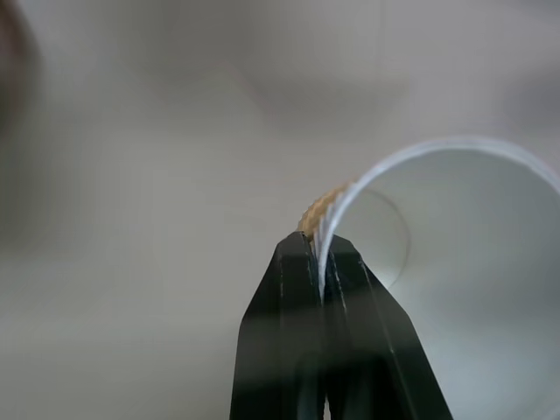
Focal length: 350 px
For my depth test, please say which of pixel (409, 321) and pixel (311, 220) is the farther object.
pixel (311, 220)

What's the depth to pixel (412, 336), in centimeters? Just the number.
6.3

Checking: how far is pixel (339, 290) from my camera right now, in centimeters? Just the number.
6.5

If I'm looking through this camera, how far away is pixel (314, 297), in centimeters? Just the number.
6.4

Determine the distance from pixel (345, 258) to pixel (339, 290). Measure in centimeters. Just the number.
0.9

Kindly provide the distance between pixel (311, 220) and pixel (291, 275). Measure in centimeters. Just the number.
2.0

